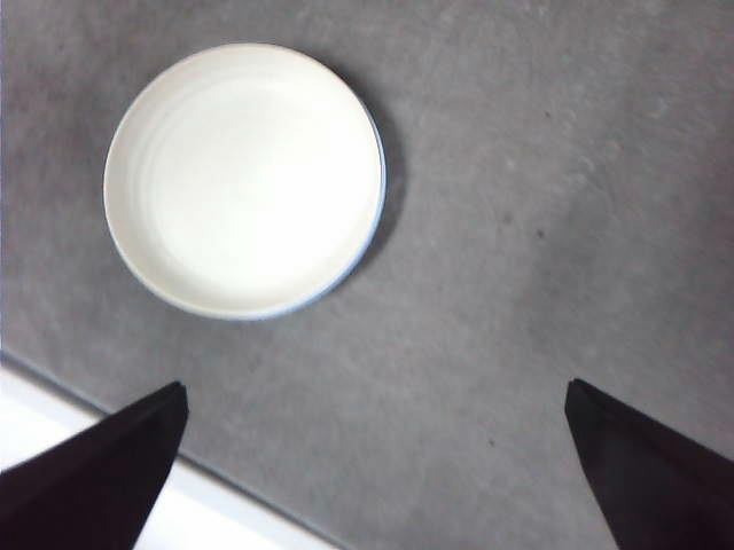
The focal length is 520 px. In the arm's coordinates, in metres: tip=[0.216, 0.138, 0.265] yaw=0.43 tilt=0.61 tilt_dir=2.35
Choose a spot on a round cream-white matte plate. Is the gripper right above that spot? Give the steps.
Round cream-white matte plate: pixel (246, 166)
Where the gripper would land: (457, 386)
Offset right in the image: about -0.153 m
Offset up in the image: about 0.161 m
Image right, in the arm's axes = (cos(yaw), sin(yaw)) = (cos(0.43), sin(0.43)) = (0.909, 0.417)
Image up, in the arm's axes = (-sin(yaw), cos(yaw)) = (-0.417, 0.909)
Move = offset right * image right + offset up * image up = -0.153 * (0.909, 0.417) + 0.161 * (-0.417, 0.909) = (-0.206, 0.083) m
New position = tip + move = (0.216, 0.138) + (-0.206, 0.083) = (0.010, 0.221) m
Distance to move = sqrt((-0.206)^2 + 0.083^2) = 0.222 m
Lined up (within 0.02 m)? 0.222 >= 0.02, so no
